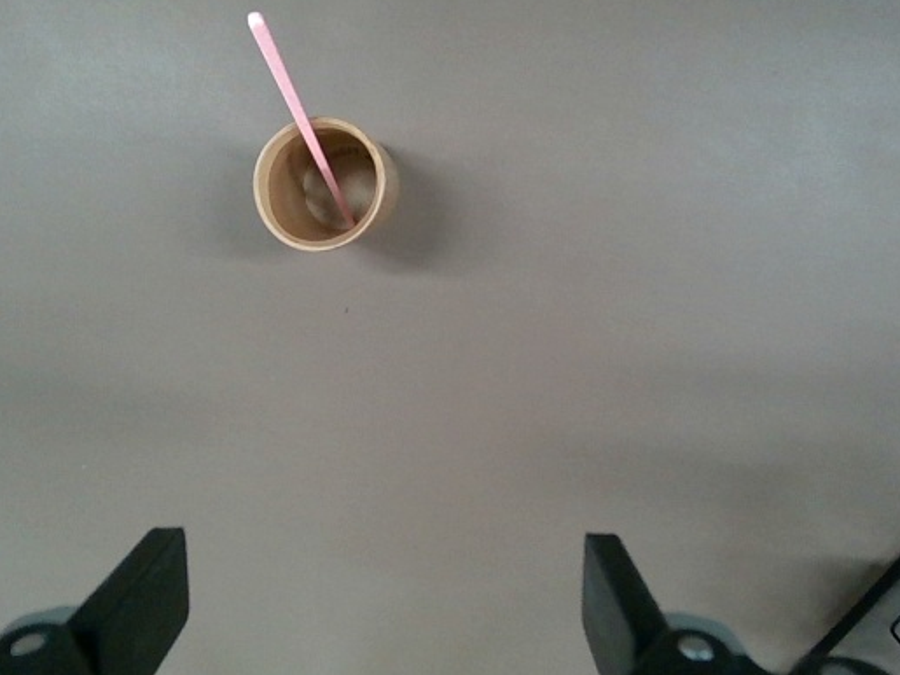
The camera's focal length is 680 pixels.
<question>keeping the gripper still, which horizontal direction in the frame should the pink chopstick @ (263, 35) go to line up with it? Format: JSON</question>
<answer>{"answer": "right"}</answer>
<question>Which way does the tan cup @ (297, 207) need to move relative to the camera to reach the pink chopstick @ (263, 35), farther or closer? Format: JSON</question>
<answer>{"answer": "closer"}</answer>
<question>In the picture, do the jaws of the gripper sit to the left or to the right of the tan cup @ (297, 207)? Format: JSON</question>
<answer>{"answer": "right"}</answer>
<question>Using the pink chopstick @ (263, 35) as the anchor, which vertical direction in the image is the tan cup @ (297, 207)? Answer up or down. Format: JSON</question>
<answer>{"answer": "down"}</answer>
